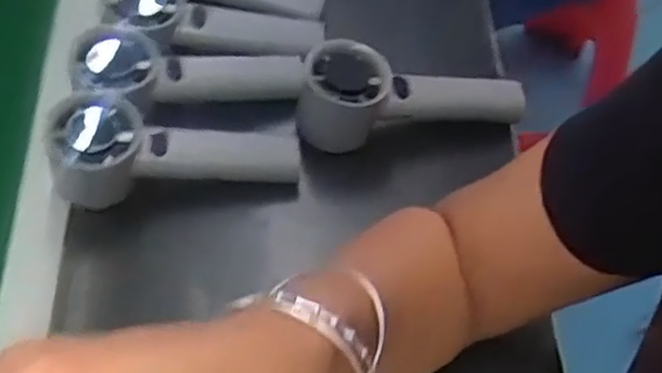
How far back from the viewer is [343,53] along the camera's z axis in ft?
1.722

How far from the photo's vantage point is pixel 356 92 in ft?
1.675

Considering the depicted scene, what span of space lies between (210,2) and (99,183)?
17.2cm

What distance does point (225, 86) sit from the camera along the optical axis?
1.792 feet

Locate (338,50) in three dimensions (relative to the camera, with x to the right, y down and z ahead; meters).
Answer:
(0.005, -0.090, 0.523)

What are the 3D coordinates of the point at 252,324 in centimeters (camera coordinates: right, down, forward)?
(-2.5, 4.3, 24.7)

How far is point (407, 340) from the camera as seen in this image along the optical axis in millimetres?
380

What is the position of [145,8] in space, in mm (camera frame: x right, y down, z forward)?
(-128, -122, 544)

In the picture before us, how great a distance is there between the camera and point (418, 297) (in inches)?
14.89

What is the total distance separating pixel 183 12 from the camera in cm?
56.0

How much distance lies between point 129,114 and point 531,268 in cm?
27.2

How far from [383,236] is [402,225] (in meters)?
0.014

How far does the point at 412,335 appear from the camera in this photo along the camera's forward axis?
1.248 feet

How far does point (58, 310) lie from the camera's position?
48.2 centimetres

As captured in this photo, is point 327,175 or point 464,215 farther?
point 327,175

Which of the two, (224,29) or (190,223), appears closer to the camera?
(190,223)

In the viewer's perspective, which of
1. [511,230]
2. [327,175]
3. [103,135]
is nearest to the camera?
[511,230]

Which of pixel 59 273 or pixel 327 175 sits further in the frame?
pixel 327 175

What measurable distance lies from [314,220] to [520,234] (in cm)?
19.6

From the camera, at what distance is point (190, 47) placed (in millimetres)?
555

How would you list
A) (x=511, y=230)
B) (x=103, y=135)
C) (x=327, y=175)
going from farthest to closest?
(x=327, y=175) → (x=103, y=135) → (x=511, y=230)

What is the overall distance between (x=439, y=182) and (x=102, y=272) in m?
0.241
